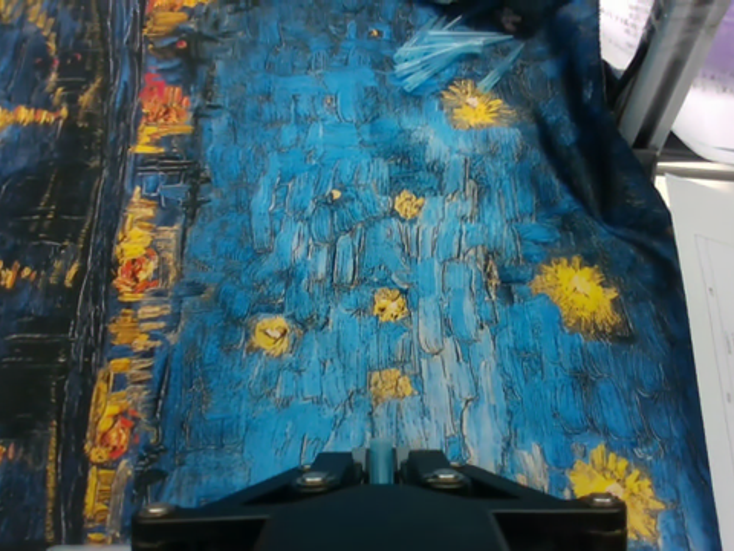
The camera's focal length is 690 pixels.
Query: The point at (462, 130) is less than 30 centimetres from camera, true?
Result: No
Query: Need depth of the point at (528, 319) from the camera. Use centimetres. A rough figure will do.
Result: 41 centimetres
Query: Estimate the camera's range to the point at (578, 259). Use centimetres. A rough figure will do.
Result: 43 centimetres
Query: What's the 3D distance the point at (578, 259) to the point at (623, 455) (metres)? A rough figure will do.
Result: 0.13 metres
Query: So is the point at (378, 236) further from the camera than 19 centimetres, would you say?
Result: Yes
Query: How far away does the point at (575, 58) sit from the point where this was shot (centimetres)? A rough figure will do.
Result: 51 centimetres
